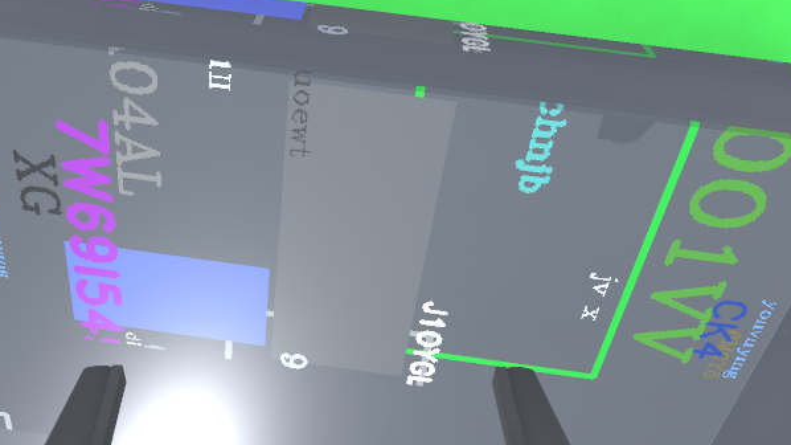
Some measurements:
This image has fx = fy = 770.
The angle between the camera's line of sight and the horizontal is 56°.
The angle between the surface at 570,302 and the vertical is 90°.
